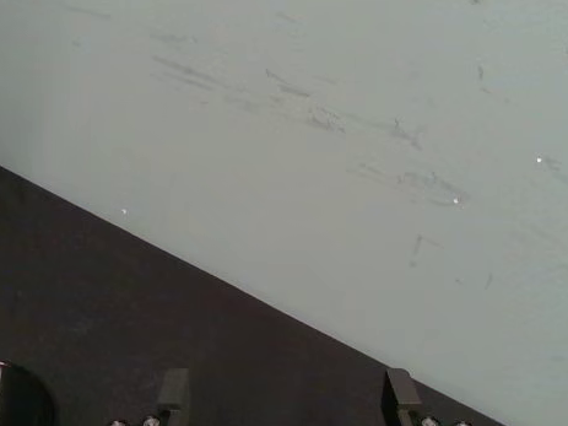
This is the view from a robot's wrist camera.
Input: How much distance separates the camera from the spot at <540, 109>? Answer in inches. Just the number.
Output: 13.8
Input: 20 inches — is the spot at <308, 387> closer than that to the camera?
Output: yes
Input: Determine whether the spot at <518, 238> is located at a distance greater than 9.6 inches from the camera.
Output: yes
Input: Which is closer: the spot at <490, 14>, the spot at <481, 372>?
Output: spot at <490, 14>
Input: What is the depth value of the spot at <387, 194>? Answer in inches. Just the number.
Output: 15.8
Input: How far from the camera would you say the spot at <271, 167> is? Answer in inches. Just the number.
Output: 16.6
